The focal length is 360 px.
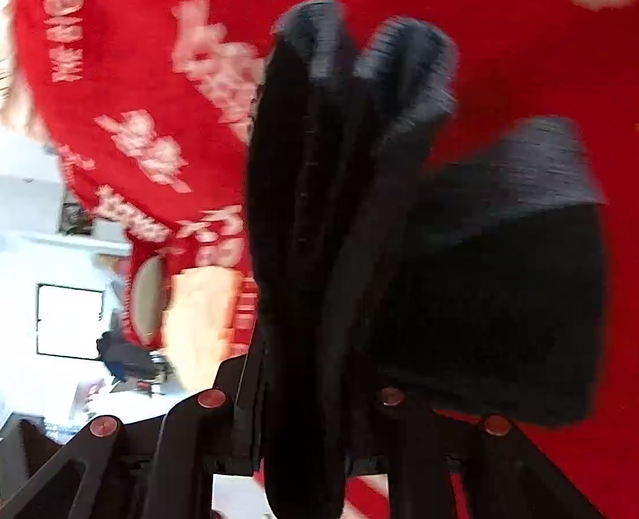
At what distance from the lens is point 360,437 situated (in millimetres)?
76

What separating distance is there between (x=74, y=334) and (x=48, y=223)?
1677 mm

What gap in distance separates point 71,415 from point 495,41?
531.0 cm

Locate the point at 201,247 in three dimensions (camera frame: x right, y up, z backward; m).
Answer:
(-0.329, 0.031, -0.957)

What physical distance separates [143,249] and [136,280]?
16.4 centimetres

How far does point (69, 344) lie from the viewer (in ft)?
12.056

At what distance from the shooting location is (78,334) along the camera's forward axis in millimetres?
3751

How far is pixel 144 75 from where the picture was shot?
0.336 metres

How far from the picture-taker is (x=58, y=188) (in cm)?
279.6

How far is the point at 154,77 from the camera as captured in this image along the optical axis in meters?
0.335

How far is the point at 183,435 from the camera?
65 mm

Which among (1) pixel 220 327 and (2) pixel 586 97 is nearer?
(2) pixel 586 97

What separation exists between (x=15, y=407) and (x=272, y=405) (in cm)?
544.4

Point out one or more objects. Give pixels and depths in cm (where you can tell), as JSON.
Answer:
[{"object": "pants", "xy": [305, 250]}, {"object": "orange garment", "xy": [201, 315], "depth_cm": 76.4}, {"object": "grey-blue patterned waistband", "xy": [525, 169]}]

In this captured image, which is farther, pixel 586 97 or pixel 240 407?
pixel 586 97

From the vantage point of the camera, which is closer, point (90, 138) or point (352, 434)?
point (352, 434)

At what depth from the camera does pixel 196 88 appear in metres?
0.334

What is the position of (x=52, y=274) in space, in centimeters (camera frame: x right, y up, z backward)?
(-335.5, -23.8, -356.9)
